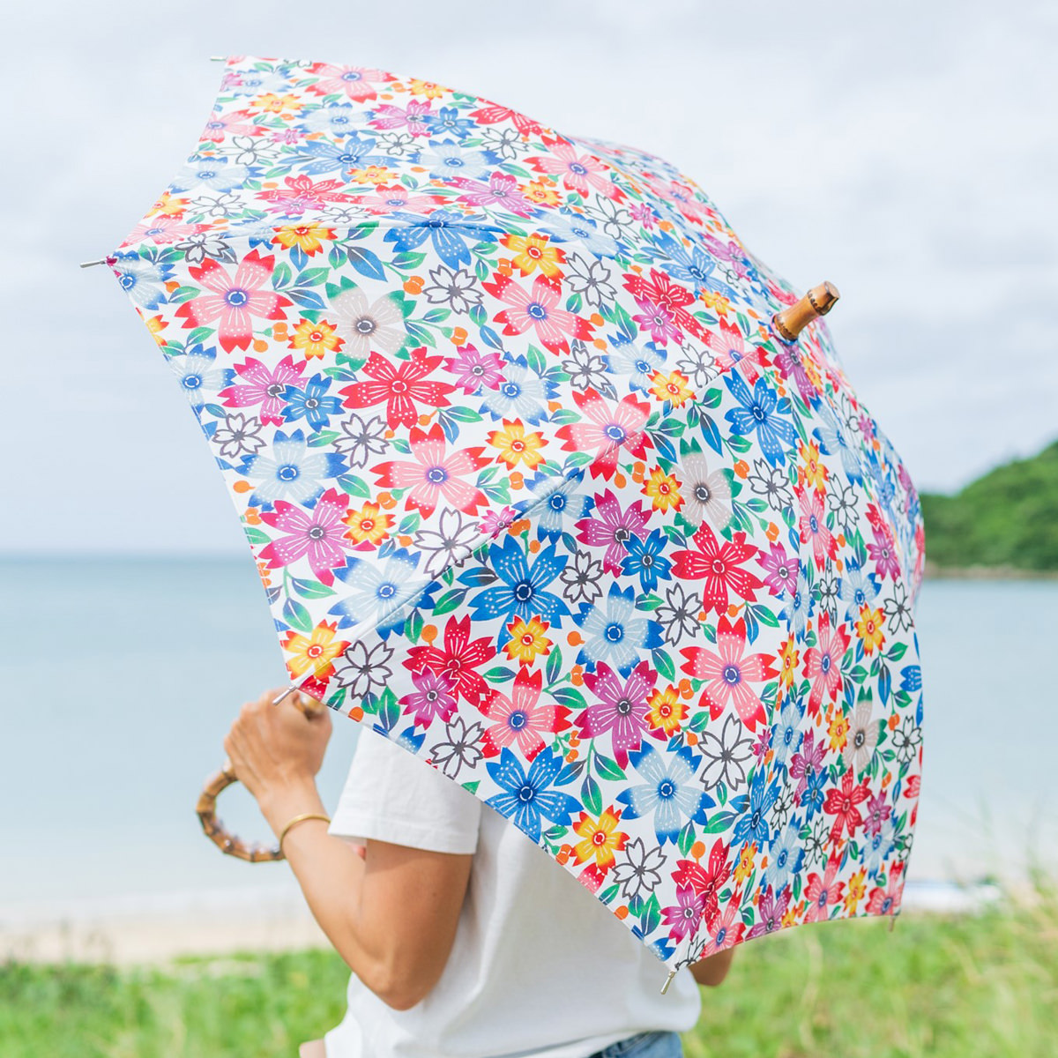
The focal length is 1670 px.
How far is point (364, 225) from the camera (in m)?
1.309
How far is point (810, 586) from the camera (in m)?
1.393
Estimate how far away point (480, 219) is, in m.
1.342
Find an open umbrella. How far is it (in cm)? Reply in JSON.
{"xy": [550, 488], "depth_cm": 124.1}
